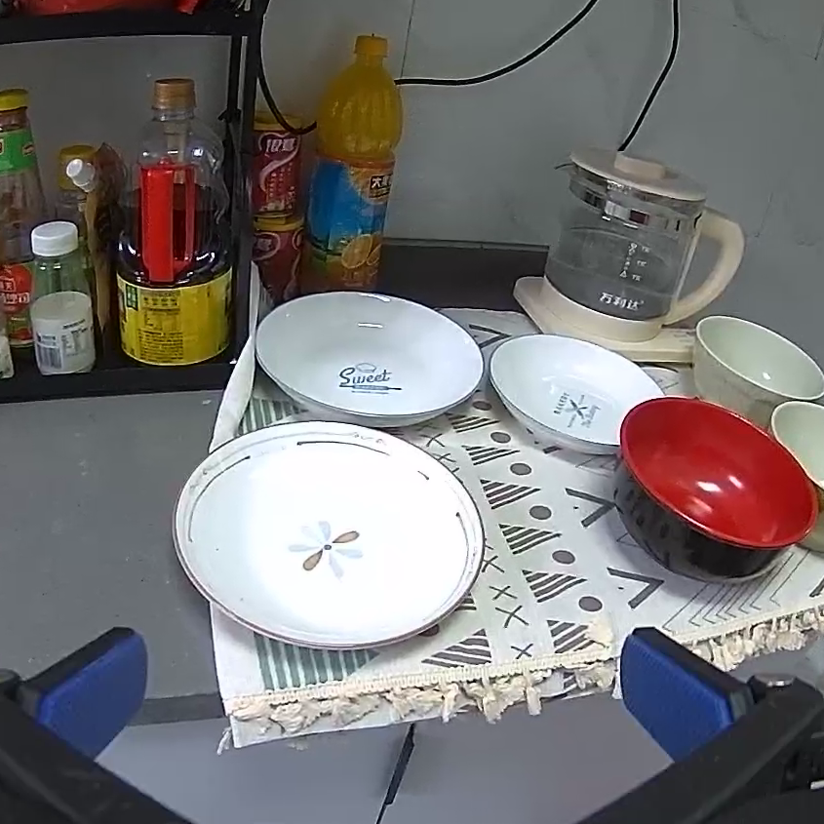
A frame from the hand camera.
**Question:** If I push the patterned cloth @ column 565, row 586 from its right side, will it move away from the centre or toward the centre of the photo?
**Answer:** toward the centre

**Question:** Which direction, right or left, would you tug the red-rimmed bowl @ column 716, row 498 to get it farther from the middle of the image?
**Answer:** right

